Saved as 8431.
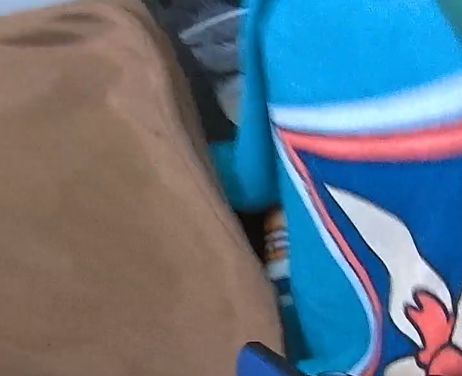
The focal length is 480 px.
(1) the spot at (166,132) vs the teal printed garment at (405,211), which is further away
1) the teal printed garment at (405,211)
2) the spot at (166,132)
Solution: 2
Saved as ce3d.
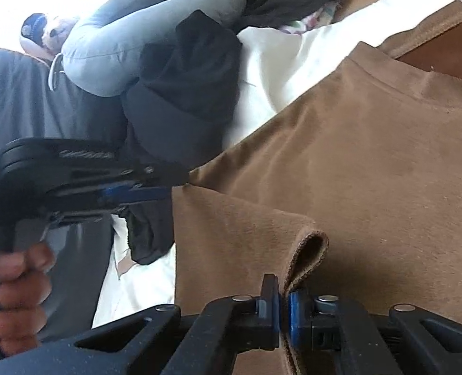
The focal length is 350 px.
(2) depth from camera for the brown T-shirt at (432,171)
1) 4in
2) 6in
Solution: 2
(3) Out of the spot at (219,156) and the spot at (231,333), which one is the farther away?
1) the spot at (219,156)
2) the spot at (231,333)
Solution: 1
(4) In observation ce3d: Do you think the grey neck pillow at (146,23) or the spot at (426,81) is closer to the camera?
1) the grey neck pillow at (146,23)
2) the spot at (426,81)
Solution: 2
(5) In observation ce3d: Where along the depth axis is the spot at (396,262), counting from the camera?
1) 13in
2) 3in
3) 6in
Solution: 3
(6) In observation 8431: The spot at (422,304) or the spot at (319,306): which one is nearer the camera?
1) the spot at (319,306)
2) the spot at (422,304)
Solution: 2
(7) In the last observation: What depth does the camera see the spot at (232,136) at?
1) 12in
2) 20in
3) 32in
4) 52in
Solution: 1
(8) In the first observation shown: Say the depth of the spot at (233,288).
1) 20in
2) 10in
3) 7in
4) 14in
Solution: 2
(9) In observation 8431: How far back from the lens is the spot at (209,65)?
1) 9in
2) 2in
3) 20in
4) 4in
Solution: 3
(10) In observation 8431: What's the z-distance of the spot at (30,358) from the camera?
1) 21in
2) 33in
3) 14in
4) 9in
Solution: 4
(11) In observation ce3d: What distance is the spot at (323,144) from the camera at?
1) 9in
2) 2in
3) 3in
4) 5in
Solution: 1
